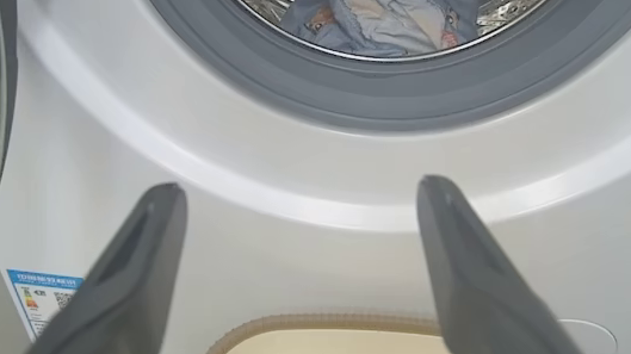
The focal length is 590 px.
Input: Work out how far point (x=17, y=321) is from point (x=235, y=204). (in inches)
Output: Roughly 11.8 inches in a straight line.
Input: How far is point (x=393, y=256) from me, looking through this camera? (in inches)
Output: It's 17.6 inches away.
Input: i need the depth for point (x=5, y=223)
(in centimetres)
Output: 46.2 centimetres from the camera.
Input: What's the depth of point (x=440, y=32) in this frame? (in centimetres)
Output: Approximately 49.1 centimetres.
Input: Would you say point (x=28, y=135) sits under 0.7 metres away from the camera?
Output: yes
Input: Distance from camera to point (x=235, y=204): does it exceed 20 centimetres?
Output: yes
